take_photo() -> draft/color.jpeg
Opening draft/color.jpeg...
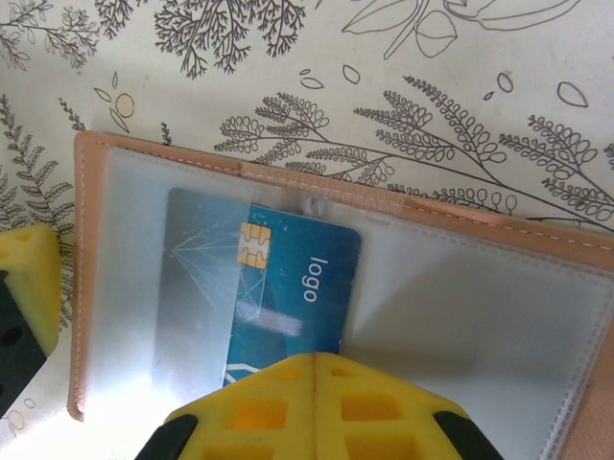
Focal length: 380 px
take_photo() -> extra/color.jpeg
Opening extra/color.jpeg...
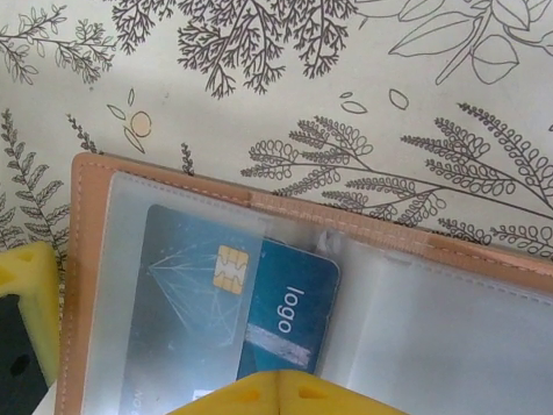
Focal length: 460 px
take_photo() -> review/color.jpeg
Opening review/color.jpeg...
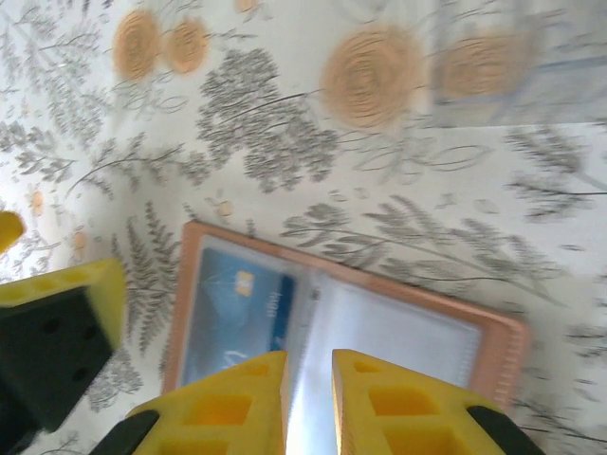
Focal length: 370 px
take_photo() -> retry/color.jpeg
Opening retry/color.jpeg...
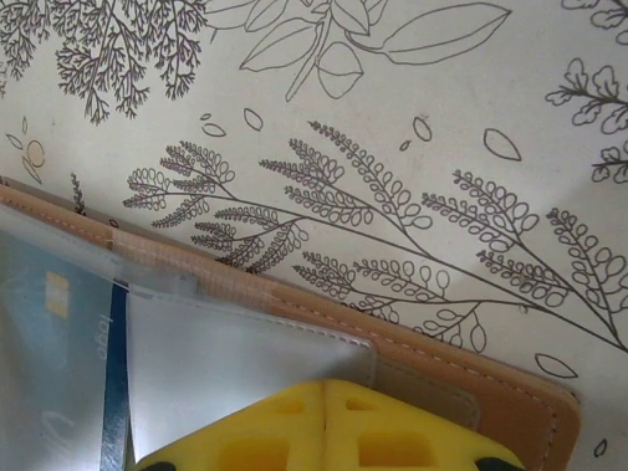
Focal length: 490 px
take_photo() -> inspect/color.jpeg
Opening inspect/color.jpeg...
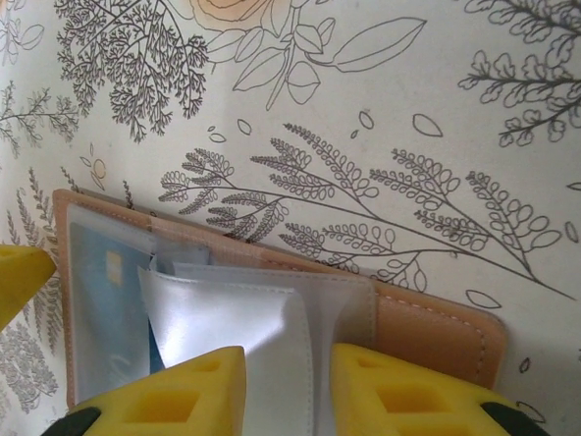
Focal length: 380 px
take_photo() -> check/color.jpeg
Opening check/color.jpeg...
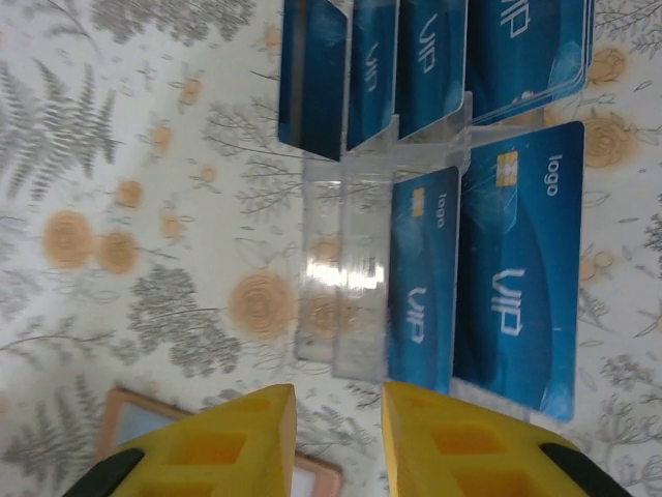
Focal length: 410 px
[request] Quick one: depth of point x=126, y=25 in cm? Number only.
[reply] 26.7
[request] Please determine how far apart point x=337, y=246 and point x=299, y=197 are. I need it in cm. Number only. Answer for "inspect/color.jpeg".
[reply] 1.6
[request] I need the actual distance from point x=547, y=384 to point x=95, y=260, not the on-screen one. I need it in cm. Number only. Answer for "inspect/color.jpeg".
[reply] 13.9
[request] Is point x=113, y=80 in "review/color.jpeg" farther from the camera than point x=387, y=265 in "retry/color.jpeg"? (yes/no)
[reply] Yes
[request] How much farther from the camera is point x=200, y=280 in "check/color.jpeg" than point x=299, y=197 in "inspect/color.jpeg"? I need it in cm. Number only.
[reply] 15.7
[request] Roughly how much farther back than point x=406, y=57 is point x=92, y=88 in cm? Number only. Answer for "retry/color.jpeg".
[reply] 3.6
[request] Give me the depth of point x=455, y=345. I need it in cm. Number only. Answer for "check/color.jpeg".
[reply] 15.0
